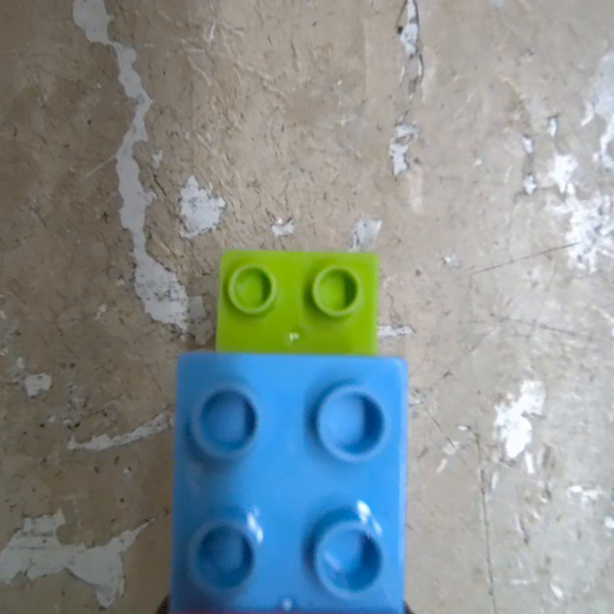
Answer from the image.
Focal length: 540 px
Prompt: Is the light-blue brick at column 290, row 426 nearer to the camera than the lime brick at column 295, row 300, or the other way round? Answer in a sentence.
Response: The lime brick at column 295, row 300 and the light-blue brick at column 290, row 426 differ in depth, and the closer of them is the light-blue brick.

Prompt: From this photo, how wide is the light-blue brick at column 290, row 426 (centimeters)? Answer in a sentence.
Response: Measured across, the light-blue brick at column 290, row 426 comes to 3.1 cm.

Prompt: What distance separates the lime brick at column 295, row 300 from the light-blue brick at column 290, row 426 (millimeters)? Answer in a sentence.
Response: A string stretched from the lime brick at column 295, row 300 to the light-blue brick at column 290, row 426 would measure 36 mm.

